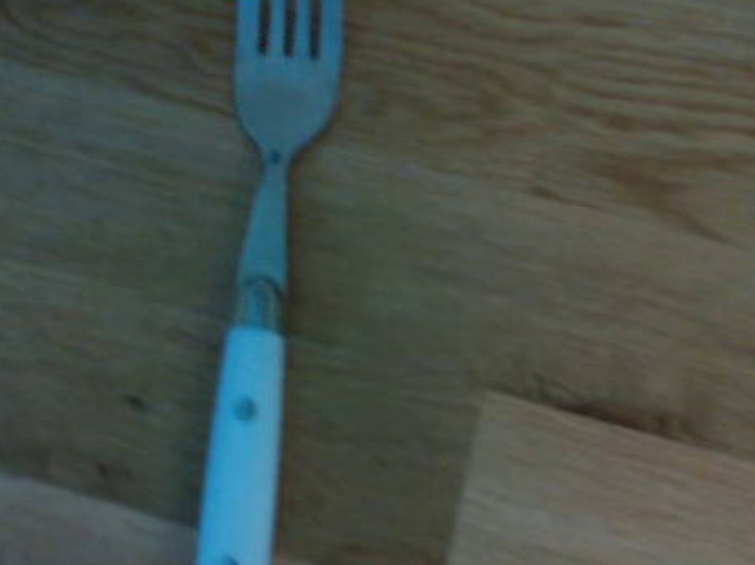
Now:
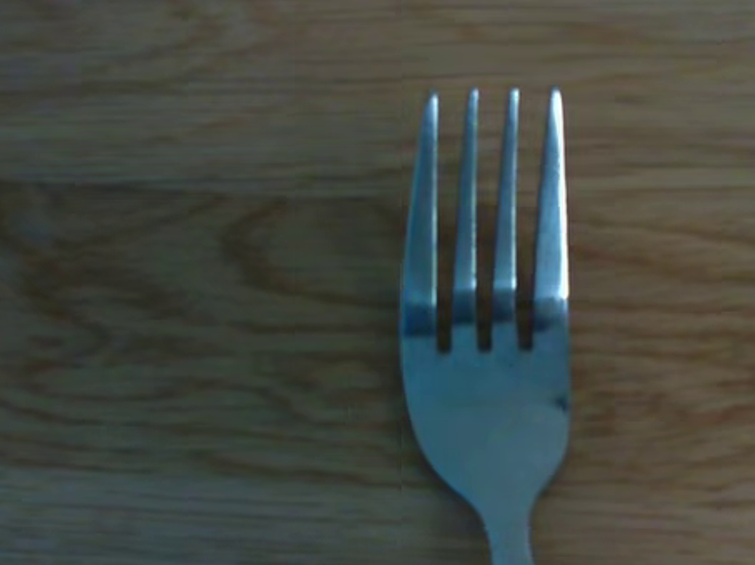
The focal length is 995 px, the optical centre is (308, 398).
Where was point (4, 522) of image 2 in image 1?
out of view
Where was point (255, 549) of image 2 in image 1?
[147, 141]
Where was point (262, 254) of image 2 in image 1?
out of view
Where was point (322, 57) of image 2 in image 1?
out of view
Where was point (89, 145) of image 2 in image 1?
out of view
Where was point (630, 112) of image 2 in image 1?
out of view
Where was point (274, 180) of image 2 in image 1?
out of view
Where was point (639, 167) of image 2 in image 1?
out of view
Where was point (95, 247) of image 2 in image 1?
out of view
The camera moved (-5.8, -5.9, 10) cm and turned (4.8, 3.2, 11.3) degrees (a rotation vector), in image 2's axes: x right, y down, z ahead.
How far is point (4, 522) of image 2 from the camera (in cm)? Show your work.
Match in image 1: out of view, so can't triangulate
Depth ≈ 16.3 cm
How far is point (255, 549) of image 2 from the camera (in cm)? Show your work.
Match in image 1: (147, 141)
Lens distortion: small
With the camera's turn undone = (147, 141) rotated by (-4.8, -3.2, -11.3) degrees = (54, 267)
Parallax in y = 267 - 549 = -282 px
Pixels from centre = 267 - 398 = -131 px
Depth = (focal length · move down - pixels from centre · move ahead) / parallax = (995 · (-5.9) - (-131) · 10) / (-282) = (-5870.5 - (-1310)) / (-282) = -4560.5 / (-282) = 16.2 cm
